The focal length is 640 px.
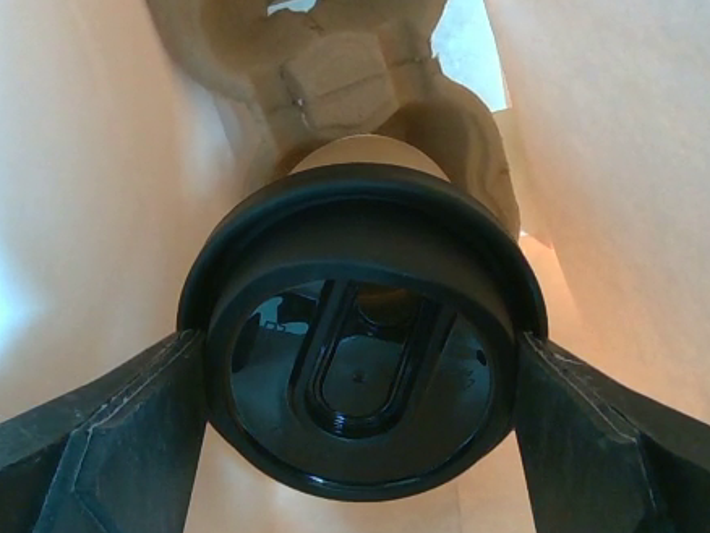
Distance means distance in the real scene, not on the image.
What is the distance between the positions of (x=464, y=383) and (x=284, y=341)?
4.0 centimetres

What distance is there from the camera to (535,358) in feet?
0.423

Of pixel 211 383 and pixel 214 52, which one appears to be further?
pixel 214 52

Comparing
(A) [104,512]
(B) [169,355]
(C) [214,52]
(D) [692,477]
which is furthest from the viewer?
(C) [214,52]

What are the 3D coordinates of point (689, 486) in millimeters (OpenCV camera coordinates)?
(37, 25, 71)

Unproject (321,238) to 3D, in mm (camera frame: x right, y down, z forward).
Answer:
(-7, -6, 130)

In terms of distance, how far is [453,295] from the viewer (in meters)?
0.126

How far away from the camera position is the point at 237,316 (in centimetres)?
13.2

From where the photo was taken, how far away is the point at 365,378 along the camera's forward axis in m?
0.143

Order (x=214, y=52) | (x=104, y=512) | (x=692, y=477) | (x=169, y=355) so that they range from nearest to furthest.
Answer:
(x=692, y=477) → (x=104, y=512) → (x=169, y=355) → (x=214, y=52)

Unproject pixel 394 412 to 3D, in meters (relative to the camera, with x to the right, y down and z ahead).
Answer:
(0.009, 0.033, 0.145)

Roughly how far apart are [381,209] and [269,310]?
0.105ft

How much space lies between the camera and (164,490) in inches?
4.67

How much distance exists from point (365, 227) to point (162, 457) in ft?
0.193

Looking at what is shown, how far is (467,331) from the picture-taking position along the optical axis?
0.134 m

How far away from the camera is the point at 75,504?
3.25 inches

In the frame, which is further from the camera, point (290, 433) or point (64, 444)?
point (290, 433)

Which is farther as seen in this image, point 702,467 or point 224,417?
point 224,417

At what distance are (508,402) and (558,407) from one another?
0.082 feet

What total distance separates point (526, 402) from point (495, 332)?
0.019m

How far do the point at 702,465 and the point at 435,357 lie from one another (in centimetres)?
7.0

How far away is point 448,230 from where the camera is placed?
0.462ft

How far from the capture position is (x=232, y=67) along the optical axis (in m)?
0.219
